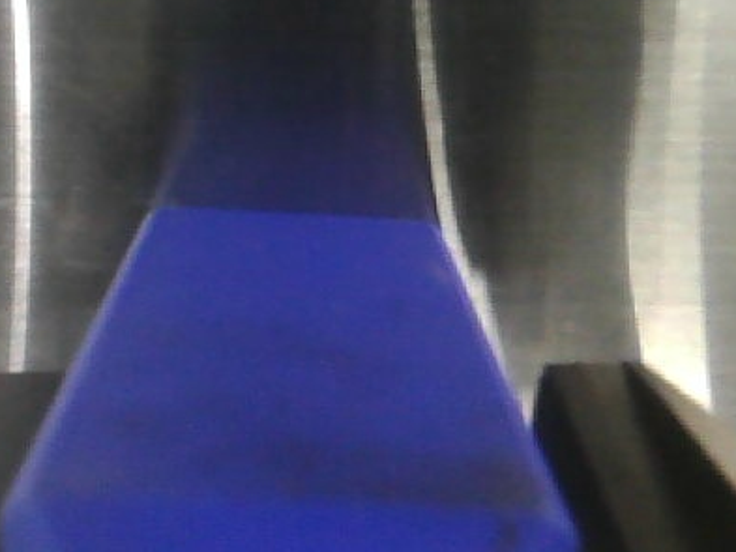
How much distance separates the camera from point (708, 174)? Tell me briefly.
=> Looks like 15.1 cm.
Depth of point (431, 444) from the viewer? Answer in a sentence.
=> It's 8.0 cm away.
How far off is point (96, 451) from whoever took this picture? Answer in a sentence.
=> Point (96, 451) sits about 7.3 cm away.
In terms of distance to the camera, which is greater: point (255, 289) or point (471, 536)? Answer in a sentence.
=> Point (255, 289) sits farther back.
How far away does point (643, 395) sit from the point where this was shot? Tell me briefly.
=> 10.2 cm from the camera.
